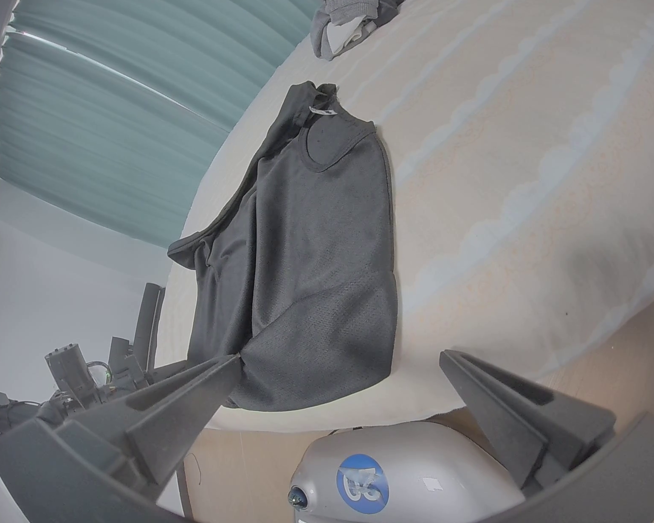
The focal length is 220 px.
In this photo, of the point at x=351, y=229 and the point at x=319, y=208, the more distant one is the point at x=319, y=208.
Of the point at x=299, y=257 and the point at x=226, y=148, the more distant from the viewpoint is the point at x=226, y=148.
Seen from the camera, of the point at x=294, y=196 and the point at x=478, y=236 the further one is the point at x=294, y=196.
